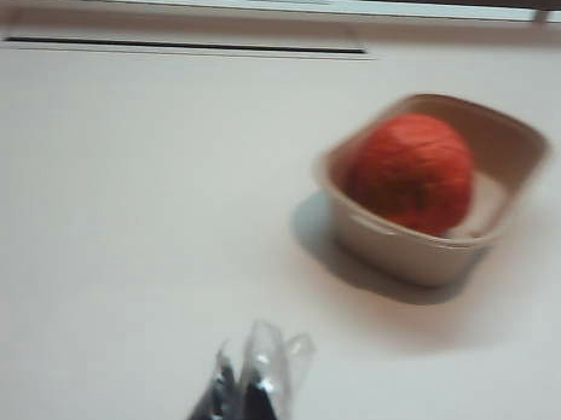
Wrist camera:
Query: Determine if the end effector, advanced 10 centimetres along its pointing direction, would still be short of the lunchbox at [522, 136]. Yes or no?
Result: yes
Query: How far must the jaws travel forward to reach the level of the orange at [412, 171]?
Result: The orange at [412, 171]: 0.208 metres.
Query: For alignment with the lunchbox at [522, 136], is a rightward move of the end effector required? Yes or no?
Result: yes
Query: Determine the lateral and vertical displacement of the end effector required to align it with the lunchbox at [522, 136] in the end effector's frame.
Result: The gripper should go 0.176 metres right and 0.095 metres down.
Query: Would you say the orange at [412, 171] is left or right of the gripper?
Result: I'm going with right.
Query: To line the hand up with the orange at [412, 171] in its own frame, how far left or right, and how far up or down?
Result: In the gripper frame, pointing the fingers straight at the orange at [412, 171] calls for a shift of 0.077 metres right and 0.073 metres down.
